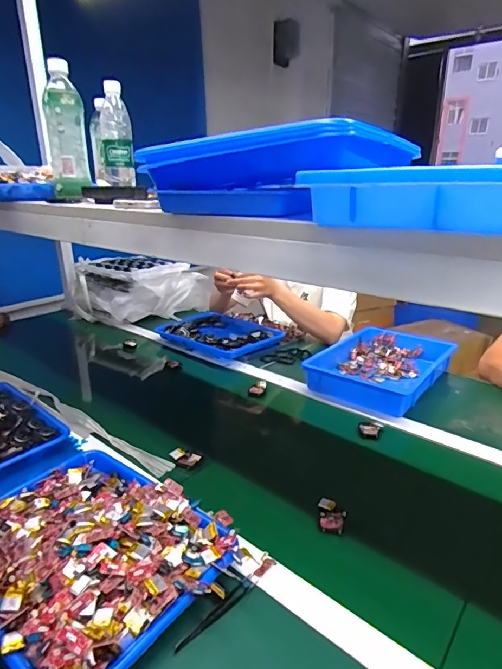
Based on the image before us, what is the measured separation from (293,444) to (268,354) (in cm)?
38.5

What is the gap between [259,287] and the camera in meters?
1.133

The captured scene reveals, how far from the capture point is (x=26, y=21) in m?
1.131

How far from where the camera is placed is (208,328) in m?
1.277

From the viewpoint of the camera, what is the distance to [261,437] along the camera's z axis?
1.387 m

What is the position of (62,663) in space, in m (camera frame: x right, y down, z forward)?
(-0.169, 0.295, 0.389)

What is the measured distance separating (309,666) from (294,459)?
0.839 meters

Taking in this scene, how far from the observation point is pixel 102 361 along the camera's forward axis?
1.469 m

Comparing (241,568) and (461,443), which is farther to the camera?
(461,443)

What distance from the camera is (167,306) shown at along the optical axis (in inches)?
56.04

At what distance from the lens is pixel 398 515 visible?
120.1cm

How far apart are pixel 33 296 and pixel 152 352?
0.850 metres

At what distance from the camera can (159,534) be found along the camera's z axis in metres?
0.521

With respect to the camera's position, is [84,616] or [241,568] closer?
[84,616]

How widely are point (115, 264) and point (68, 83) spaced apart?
0.804m

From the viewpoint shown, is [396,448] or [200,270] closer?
[396,448]

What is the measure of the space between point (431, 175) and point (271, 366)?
2.749ft

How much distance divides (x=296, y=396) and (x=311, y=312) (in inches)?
12.02

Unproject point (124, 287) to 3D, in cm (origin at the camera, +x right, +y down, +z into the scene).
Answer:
(-39.2, -14.6, 134.7)

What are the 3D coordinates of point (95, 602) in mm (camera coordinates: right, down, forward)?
(-157, 270, 437)

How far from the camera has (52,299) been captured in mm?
1863

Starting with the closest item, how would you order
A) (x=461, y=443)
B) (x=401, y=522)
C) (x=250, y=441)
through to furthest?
1. (x=461, y=443)
2. (x=401, y=522)
3. (x=250, y=441)

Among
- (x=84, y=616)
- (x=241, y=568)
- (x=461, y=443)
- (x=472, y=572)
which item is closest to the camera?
(x=84, y=616)
